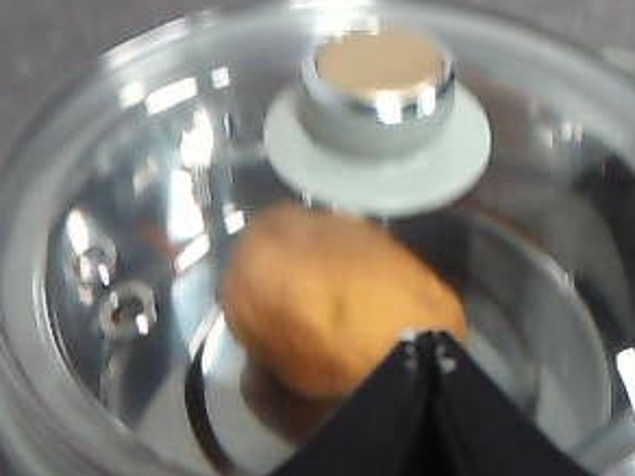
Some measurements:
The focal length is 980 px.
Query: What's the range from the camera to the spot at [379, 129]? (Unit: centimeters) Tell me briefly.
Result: Maybe 27.5 centimeters.
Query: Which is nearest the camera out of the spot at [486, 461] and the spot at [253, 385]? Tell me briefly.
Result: Should be the spot at [486, 461].
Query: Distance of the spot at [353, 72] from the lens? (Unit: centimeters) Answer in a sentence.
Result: I'd estimate 28.3 centimeters.
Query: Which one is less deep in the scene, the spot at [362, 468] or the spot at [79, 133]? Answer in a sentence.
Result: The nearer one is the spot at [362, 468].
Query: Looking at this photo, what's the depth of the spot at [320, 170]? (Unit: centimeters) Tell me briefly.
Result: Roughly 29.2 centimeters from the viewpoint.
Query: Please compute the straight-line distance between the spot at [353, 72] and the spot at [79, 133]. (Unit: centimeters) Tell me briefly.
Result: About 11.7 centimeters, straight-line.
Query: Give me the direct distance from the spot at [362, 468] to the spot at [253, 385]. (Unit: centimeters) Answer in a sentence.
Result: They're about 28.8 centimeters apart.
